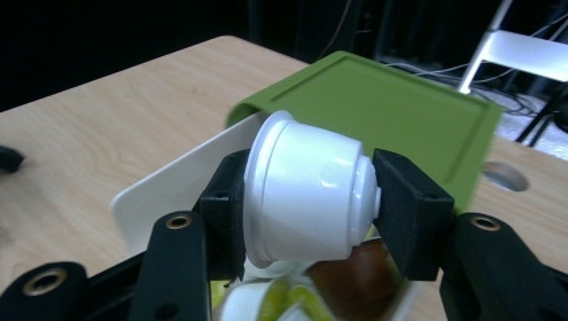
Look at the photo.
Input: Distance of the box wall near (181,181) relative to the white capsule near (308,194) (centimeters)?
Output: 11.6
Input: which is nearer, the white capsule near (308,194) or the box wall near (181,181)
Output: white capsule
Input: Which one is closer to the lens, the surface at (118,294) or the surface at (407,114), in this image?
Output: surface at (118,294)
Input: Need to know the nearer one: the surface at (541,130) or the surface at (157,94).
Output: surface at (157,94)
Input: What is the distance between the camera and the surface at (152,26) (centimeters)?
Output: 106.7
